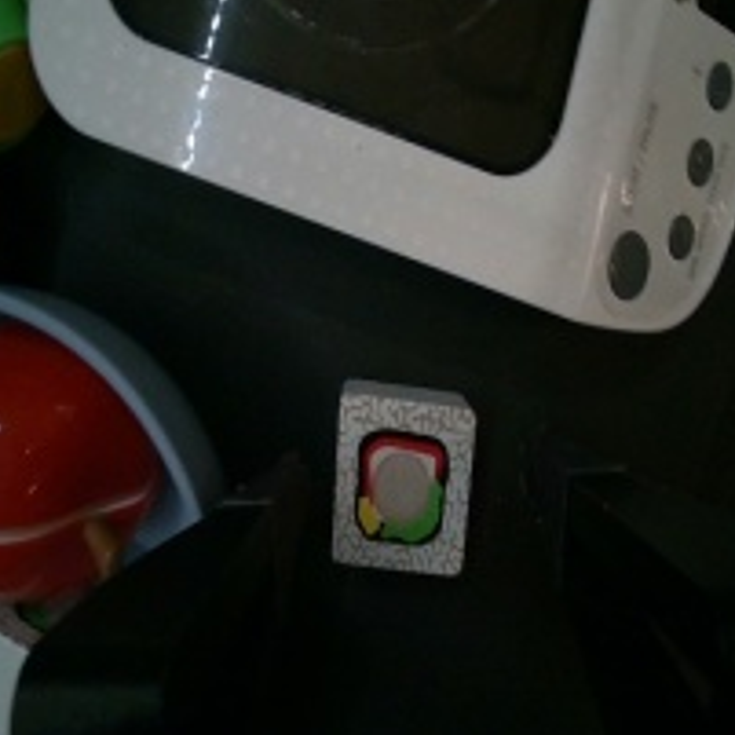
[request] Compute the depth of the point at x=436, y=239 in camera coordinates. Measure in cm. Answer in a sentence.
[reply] The distance between the lens and the point at x=436, y=239 is 13.6 cm.
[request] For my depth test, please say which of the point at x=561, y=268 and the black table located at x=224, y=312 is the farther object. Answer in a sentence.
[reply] Seen from the camera, of the point at x=561, y=268 and the black table located at x=224, y=312 the further one is the black table located at x=224, y=312.
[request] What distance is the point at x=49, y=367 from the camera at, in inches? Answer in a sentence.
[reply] Looking through the camera, the point at x=49, y=367 is about 5.1 in away.
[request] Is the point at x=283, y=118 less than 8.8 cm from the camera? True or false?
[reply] False
